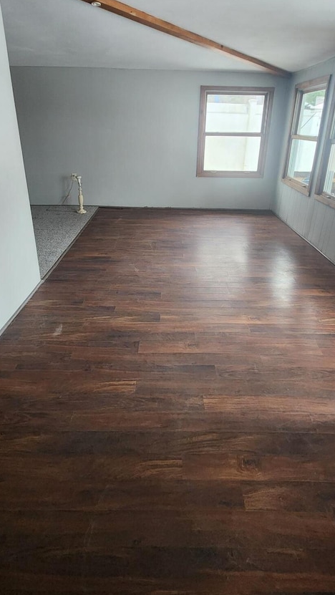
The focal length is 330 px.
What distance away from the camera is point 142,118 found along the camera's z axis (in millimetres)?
5107

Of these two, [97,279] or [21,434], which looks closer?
[21,434]

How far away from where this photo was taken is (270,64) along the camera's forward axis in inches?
168

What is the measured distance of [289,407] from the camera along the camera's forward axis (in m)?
1.85

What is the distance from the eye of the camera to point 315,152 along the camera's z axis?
13.1 ft

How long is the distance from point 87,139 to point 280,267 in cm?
387

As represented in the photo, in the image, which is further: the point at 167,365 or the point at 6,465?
the point at 167,365

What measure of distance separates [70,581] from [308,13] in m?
3.58

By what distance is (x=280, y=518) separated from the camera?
1.37m

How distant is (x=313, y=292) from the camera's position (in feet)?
10.0

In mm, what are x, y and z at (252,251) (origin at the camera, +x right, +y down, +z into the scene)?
(1040, -580, 3945)

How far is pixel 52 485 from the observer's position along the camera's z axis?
1.48 metres

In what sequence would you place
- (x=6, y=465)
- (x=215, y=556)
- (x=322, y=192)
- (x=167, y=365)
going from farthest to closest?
(x=322, y=192) → (x=167, y=365) → (x=6, y=465) → (x=215, y=556)

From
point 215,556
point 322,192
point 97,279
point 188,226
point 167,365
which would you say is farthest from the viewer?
point 188,226

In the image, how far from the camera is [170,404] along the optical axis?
1869mm

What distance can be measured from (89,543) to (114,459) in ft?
1.07

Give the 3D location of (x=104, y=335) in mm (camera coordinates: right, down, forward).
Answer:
(-456, 259, 2420)

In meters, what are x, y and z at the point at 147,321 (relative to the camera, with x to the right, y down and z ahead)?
(-0.15, 0.17, 2.58)

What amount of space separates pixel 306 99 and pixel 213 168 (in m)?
1.71

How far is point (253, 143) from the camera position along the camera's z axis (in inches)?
209

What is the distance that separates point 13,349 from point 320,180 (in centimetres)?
384

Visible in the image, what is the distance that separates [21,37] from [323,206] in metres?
4.03

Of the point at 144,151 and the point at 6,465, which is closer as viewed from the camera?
the point at 6,465
